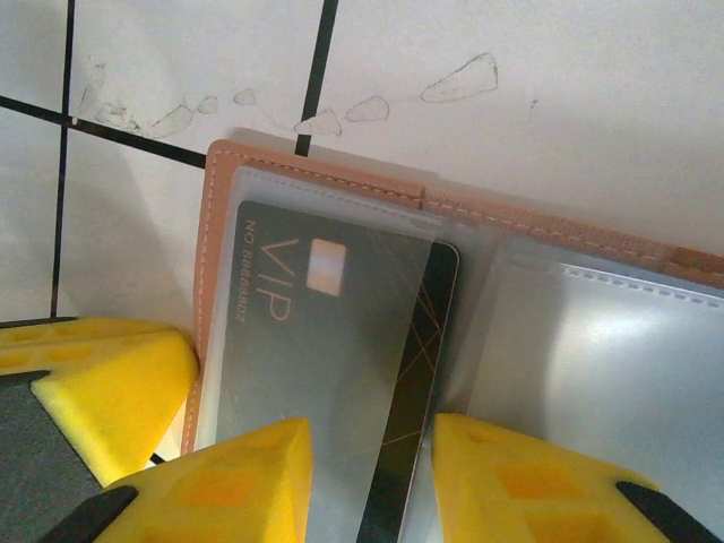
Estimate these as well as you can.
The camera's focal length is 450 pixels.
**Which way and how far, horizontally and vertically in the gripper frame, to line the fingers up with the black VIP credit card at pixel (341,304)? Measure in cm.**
left: 0.7; up: 2.4

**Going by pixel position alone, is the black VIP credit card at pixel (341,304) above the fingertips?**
yes

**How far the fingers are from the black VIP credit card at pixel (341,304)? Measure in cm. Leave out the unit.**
2.9

